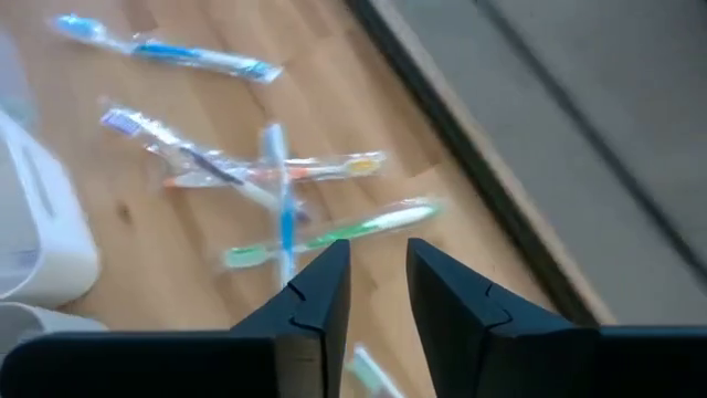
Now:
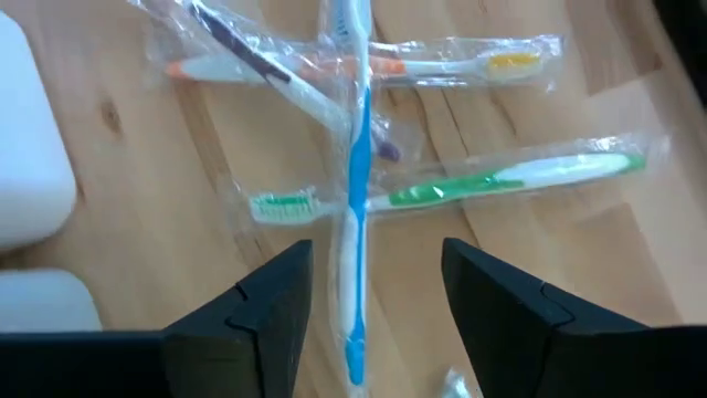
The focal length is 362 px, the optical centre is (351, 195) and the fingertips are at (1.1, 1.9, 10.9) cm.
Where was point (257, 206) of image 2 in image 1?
[230, 255]
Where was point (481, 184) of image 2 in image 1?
[357, 230]
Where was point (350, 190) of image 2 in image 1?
[284, 242]
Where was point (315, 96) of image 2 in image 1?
[259, 191]
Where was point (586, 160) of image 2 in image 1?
[410, 211]
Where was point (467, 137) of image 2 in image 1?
[346, 205]
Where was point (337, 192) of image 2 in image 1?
[276, 244]
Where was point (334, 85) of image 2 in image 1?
[268, 184]
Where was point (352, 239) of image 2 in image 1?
[287, 269]
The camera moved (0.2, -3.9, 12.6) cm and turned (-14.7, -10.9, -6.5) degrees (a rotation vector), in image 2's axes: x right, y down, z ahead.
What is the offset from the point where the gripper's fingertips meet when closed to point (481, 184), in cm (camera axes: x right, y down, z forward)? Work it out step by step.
Same point in image 1: (357, 230)
Lens distortion: small
Corrected for the turn = (357, 230) rotated by (14.7, 10.9, 6.5) degrees = (429, 141)
Disparity in x = 429 - 481 = -52 px
Pixels from centre = 429 - 351 = 78 px
Depth = (focal length × move right - pixels from centre × move ahead) / disparity = (362 × 0.2 - 78 × 12.6) / (-52) = (72.4 - 982.8) / (-52) = -910.4 / (-52) = 17.5 cm
Right of the camera = (x - centre x) × depth / focal length = (481 - 351) × 17.5 / 362 = 6.3 cm
Down from the camera = (y - centre y) × depth / focal length = (184 - 195) × 17.5 / 362 = -0.5 cm
Offset = (right, down, depth) - fingertips = (6.3, -0.5, 17.5) - (1.1, 1.9, 10.9) = (5.2, -2.4, 6.6) cm
Would the fingertips close on that exact spot? no
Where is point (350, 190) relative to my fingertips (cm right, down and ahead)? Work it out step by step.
Same point in image 1: (284, 242)
Lens distortion: small
Corrected for the turn = (284, 242) rotated by (14.7, 10.9, 6.5) degrees = (354, 145)
Disparity in y = 145 - 190 = -45 px
Pixels from centre = 145 - 195 = -50 px
Depth = (focal length × move down - pixels from centre × move ahead) / disparity = (362 × (-3.9) - (-50) × 12.6) / (-45) = (-1411.8 - (-630)) / (-45) = -781.8 / (-45) = 17.4 cm
Right of the camera = (x - centre x) × depth / focal length = (350 - 351) × 17.4 / 362 = 0.0 cm
Down from the camera = (y - centre y) × depth / focal length = (190 - 195) × 17.4 / 362 = -0.2 cm
Offset = (right, down, depth) - fingertips = (0.0, -0.2, 17.4) - (1.1, 1.9, 10.9) = (-1.1, -2.1, 6.5) cm
Would the fingertips close on that exact spot? no
